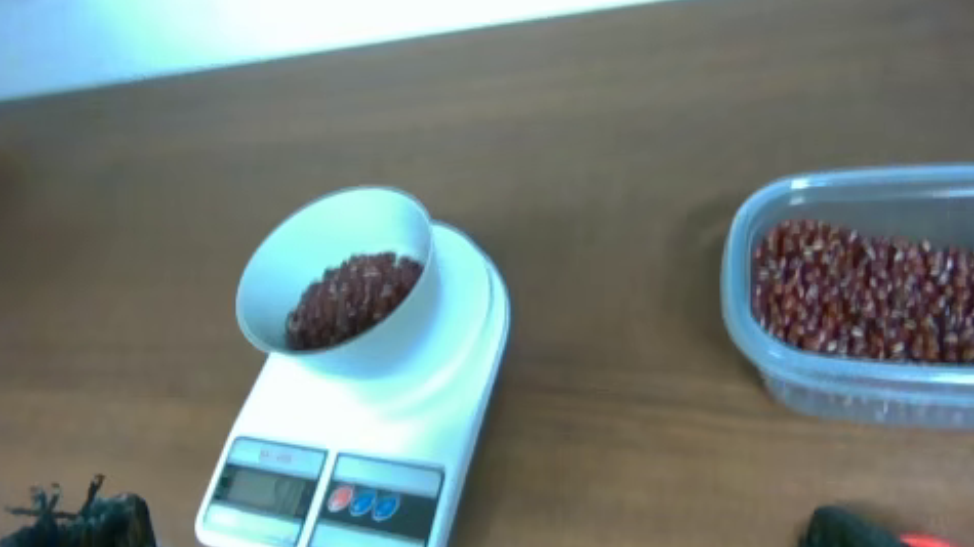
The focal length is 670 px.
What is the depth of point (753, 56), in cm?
51.6
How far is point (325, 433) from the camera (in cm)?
38.4
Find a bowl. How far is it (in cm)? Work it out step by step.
Pixel: (966, 207)
Edges: (934, 166), (934, 425)
Size in the image = 425 − 166 = 259 px
Real size ≈ 11.9 cm
Distance from the camera = focal length × real size ÷ size in the image = 670 × 11.9 ÷ 259 = 30.8 cm
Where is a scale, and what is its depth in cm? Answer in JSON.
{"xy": [333, 494], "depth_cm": 36.2}
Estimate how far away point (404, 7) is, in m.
0.66
